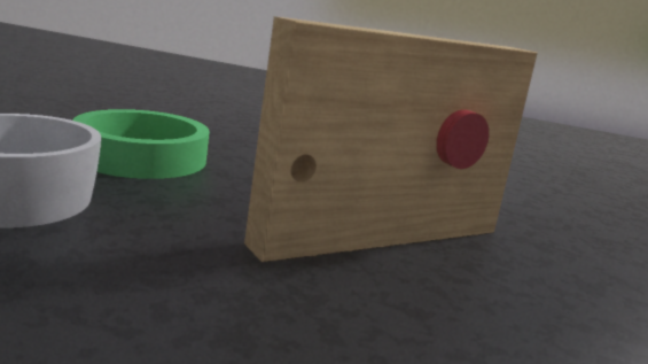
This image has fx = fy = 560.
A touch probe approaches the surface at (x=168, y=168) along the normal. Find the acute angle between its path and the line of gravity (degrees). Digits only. 90
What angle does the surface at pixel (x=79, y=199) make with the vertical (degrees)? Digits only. 9
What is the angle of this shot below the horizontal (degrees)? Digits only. 18
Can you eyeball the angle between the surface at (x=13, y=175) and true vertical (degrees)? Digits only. 3
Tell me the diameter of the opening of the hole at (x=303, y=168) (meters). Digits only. 0.014
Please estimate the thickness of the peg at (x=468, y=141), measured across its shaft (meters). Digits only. 0.033
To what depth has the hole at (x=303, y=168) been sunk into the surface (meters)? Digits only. 0.013
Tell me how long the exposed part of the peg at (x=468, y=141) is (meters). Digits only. 0.008
